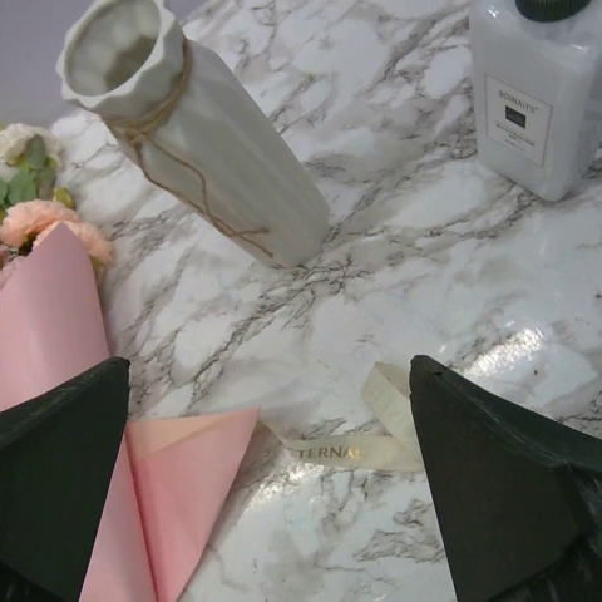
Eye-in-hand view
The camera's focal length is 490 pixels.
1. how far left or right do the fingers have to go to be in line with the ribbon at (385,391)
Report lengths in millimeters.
About 83 mm to the right.
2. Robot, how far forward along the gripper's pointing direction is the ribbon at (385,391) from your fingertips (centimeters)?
It's 11.2 cm.
